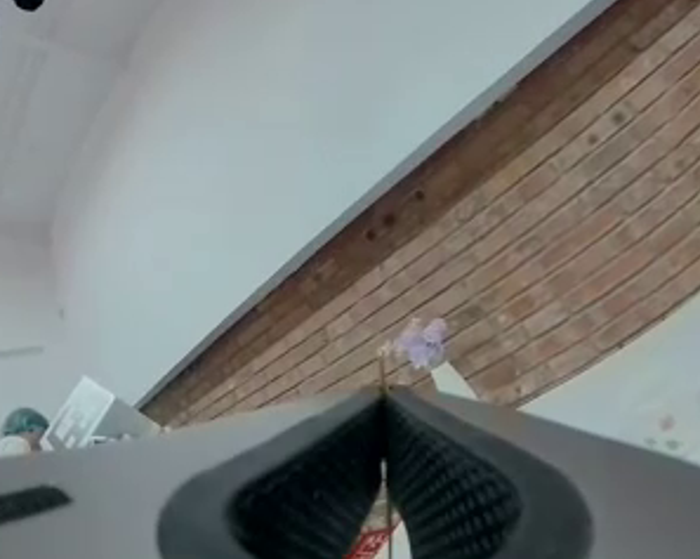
### How far does the surface at [479, 187] lie from the point of view of this shot? Measure in mm. Return JSON.
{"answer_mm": 899}

### From where this photo was taken, how far away is the surface at [625, 43]? Measure in mm. Return JSON.
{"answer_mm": 631}

### Need the farther of the surface at [510, 251] and the surface at [272, 152] from the camera. Return JSON.
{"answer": "surface at [272, 152]"}

### how far away is the surface at [60, 277] from the camera in this shot
Measure in mm. Return JSON.
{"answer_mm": 2416}

